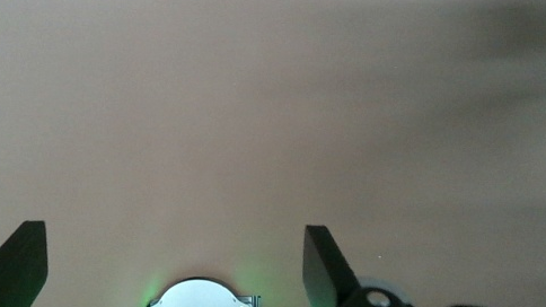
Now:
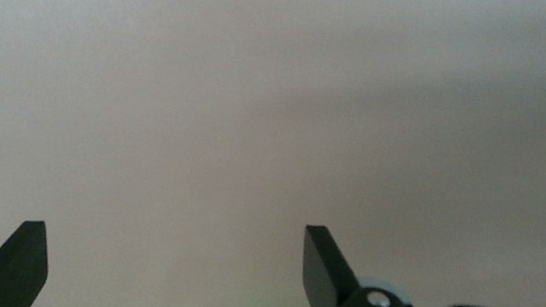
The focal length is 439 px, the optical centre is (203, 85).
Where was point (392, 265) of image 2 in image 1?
[393, 218]
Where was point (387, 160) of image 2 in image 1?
[399, 115]
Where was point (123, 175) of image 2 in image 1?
[135, 116]
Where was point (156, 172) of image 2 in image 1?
[168, 115]
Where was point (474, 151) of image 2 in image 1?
[485, 111]
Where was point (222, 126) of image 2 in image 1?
[237, 73]
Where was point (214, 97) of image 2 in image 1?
[231, 42]
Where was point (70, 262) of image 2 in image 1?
[78, 199]
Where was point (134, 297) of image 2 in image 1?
[140, 236]
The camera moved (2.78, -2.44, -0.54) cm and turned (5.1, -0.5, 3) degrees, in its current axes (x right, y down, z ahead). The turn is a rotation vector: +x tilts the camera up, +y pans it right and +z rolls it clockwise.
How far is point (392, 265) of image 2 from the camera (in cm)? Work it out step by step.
In image 1: (393, 218)
Lens distortion: small
Corrected for the turn = (393, 218) rotated by (-5.1, 0.5, -3) degrees = (412, 252)
Shift in x = 412 − 392 = 20 px
Pixels from centre = 412 − 203 = 209 px
Depth = (focal length × move right − pixels from centre × move ahead) ÷ shift = (439 × 2.78 − 209 × (-0.54)) ÷ 20 = (1220.42 − (-112.86)) ÷ 20 = 1333.28 ÷ 20 = 66.7 cm
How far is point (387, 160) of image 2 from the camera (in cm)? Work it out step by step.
In image 1: (399, 115)
Lens distortion: small
Corrected for the turn = (399, 115) rotated by (-5.1, 0.5, -3) degrees = (408, 144)
Shift in x = 408 − 387 = 21 px
Pixels from centre = 408 − 203 = 205 px
Depth = (focal length × move right − pixels from centre × move ahead) ÷ shift = (439 × 2.78 − 205 × (-0.54)) ÷ 21 = (1220.42 − (-110.7)) ÷ 21 = 1331.12 ÷ 21 = 63.4 cm
